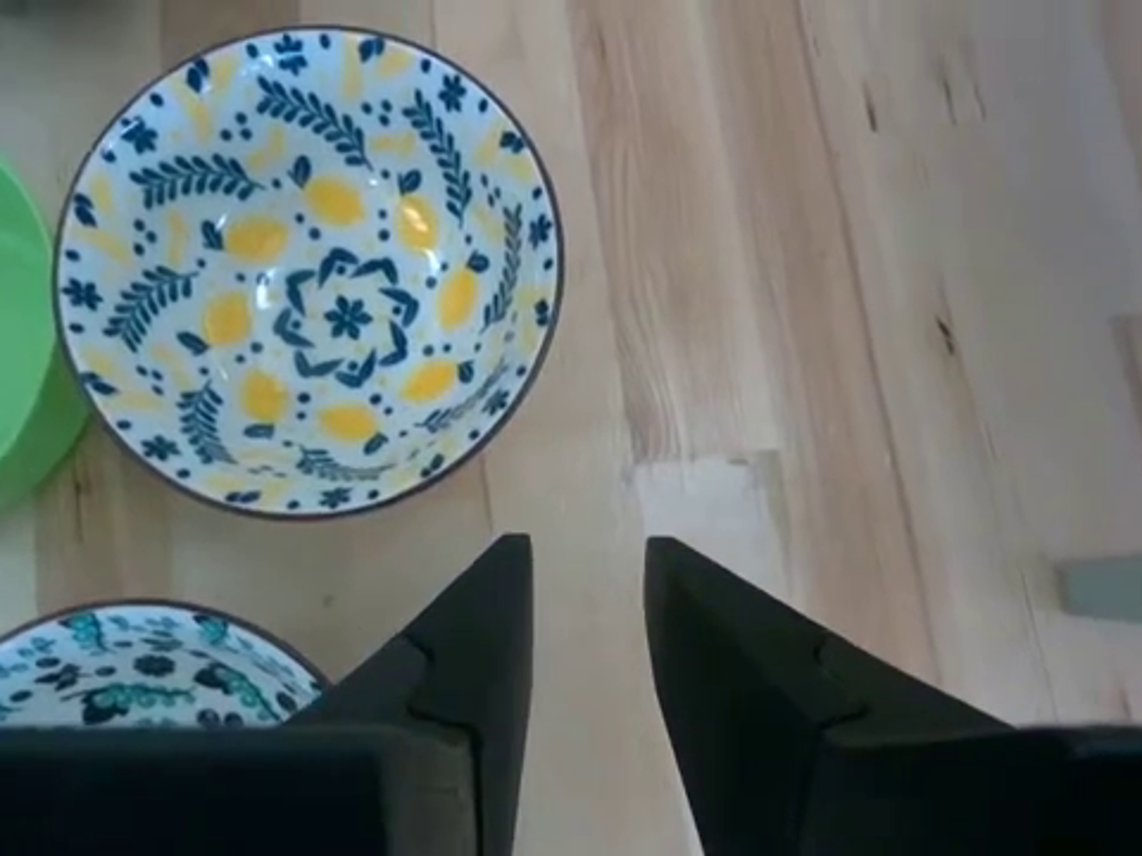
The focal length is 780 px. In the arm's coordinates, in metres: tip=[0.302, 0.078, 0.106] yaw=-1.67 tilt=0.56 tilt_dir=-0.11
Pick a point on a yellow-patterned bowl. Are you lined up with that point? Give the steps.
Yellow-patterned bowl: pixel (310, 269)
Spot straight below the gripper: (548, 584)
Offset right in the picture ≈ -0.070 m
Offset up in the picture ≈ 0.091 m
Picture right, in the arm's axes = (cos(yaw), sin(yaw)) = (cos(-1.67), sin(-1.67)) = (-0.099, -0.995)
Picture up, in the arm's axes = (-sin(yaw), cos(yaw)) = (0.995, -0.099)
Move = offset right · picture right + offset up · picture up = -0.070 · (-0.099, -0.995) + 0.091 · (0.995, -0.099) = (0.097, 0.061) m
Target = tip + move = (0.302, 0.078) + (0.097, 0.061) = (0.399, 0.139) m
Length of the move = √(0.097² + 0.061²) = 0.115 m
Lined up (within 0.02 m)? 0.115 ≥ 0.02, so no
